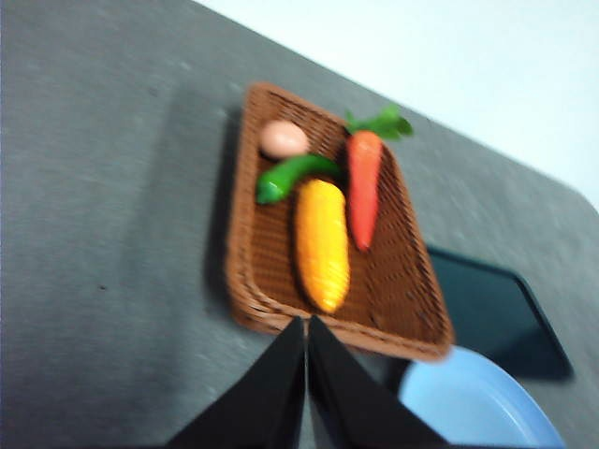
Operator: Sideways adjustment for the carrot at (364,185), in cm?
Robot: Right by 6.2 cm.
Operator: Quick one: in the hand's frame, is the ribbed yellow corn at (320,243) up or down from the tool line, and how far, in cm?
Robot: Down by 6.8 cm.
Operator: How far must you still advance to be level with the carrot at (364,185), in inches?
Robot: 13.4 in.
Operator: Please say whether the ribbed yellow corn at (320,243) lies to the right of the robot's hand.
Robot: Yes.
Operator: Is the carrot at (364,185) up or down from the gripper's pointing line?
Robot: Down.
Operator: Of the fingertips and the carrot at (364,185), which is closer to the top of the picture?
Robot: The carrot at (364,185).
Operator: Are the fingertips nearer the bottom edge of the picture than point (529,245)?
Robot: Yes.
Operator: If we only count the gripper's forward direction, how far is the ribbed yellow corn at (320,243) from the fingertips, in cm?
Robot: 22.2 cm.
